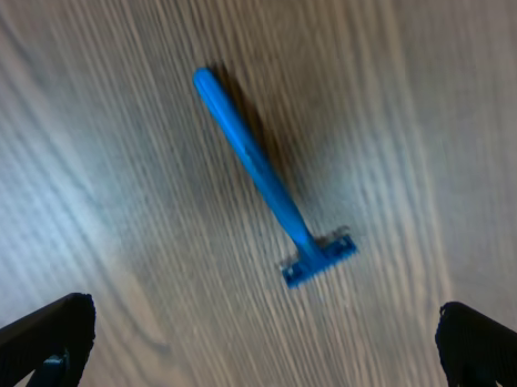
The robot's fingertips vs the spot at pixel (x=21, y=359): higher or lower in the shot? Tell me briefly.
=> The robot's fingertips are higher in the shot.
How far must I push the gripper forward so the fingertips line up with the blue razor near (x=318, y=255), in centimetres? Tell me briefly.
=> About 7.5 cm along the axis.
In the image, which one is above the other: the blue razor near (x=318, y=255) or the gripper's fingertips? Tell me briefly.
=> In the image, the blue razor near (x=318, y=255) is above the gripper's fingertips.
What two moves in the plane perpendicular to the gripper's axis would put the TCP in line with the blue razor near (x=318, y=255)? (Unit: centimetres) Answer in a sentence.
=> It's 2.8 cm right and 3.6 cm down.
